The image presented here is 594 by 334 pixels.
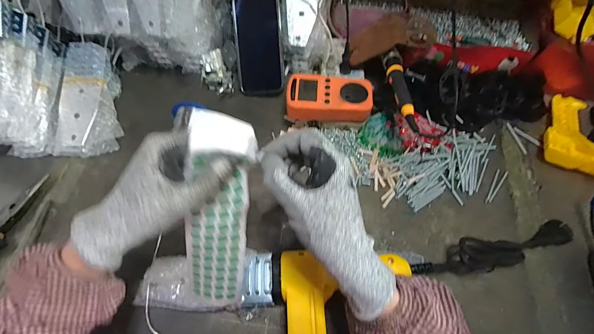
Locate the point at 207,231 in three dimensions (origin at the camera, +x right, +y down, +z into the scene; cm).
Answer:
(-8.9, 6.4, 29.2)

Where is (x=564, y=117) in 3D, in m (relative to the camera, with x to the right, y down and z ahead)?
(0.458, -0.085, 0.511)

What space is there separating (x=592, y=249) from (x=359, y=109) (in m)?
0.37

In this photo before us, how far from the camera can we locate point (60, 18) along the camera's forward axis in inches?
17.80

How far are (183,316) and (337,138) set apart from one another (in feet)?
1.07

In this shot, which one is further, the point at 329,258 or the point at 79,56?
the point at 79,56

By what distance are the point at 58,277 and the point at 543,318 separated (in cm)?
52.6

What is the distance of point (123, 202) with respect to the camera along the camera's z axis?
0.24 metres

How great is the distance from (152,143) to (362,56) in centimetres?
37.6

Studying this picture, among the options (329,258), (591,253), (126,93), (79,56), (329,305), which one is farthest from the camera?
(126,93)

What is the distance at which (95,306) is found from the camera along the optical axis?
0.25 m

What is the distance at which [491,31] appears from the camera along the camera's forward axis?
1.770 ft

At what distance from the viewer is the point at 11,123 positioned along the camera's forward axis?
403mm

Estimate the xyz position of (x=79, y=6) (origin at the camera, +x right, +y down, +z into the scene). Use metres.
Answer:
(-0.315, -0.233, 0.429)

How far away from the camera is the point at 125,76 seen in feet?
1.74

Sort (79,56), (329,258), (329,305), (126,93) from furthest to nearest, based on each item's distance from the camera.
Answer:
(126,93), (79,56), (329,305), (329,258)

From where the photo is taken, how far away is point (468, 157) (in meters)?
0.47

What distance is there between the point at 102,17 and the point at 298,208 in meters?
0.44

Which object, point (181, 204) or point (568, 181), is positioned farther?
point (568, 181)

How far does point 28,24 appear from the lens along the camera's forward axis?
41.1 centimetres

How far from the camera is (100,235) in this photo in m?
0.24

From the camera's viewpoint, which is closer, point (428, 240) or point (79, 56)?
point (428, 240)

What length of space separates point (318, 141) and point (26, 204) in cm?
43.3
